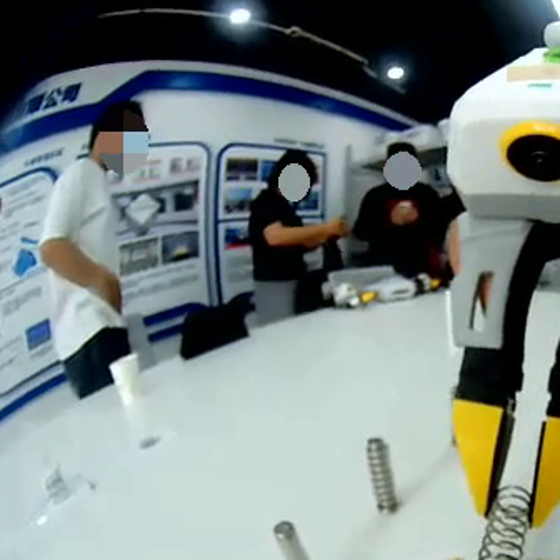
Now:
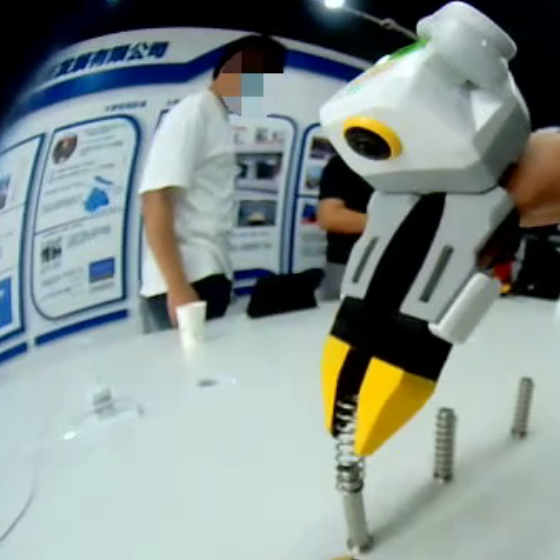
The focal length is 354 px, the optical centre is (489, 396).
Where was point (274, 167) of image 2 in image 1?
[192, 196]
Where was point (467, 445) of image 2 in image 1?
[407, 469]
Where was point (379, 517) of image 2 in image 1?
out of view
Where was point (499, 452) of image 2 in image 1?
[440, 468]
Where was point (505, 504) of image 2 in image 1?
[456, 524]
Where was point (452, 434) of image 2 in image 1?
[386, 463]
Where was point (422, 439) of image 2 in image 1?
[363, 466]
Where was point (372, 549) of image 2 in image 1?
out of view
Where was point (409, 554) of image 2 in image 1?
out of view
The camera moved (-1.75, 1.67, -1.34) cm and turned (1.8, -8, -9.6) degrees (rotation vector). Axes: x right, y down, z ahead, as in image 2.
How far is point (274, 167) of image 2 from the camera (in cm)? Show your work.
Match in image 1: (192, 196)
Lens distortion: too large to triangulate
Depth ≈ 154.1 cm
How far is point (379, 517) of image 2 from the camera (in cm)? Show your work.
Match in image 1: out of view, so can't triangulate
Depth ≈ 21.9 cm
